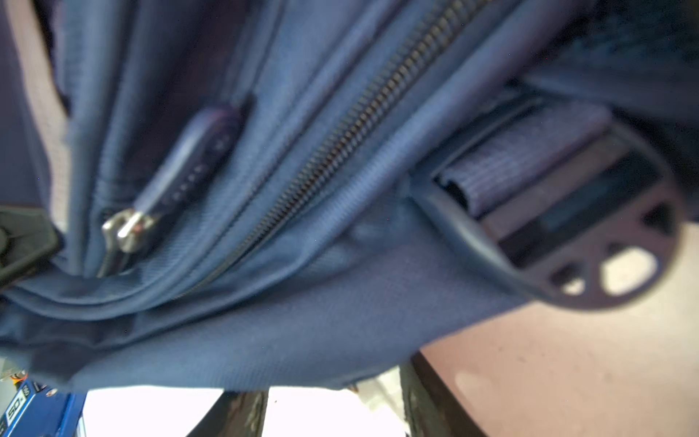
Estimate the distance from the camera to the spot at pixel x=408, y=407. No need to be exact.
3 inches.
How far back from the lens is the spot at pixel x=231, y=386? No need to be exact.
3 inches.
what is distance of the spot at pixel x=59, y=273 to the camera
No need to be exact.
3 inches.
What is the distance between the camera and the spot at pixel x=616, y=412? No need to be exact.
3 inches.
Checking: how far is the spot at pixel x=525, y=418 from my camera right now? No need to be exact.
3 inches.
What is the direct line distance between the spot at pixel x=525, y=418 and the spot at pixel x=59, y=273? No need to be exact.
6 inches.
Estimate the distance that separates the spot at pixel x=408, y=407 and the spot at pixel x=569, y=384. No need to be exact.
2 inches.
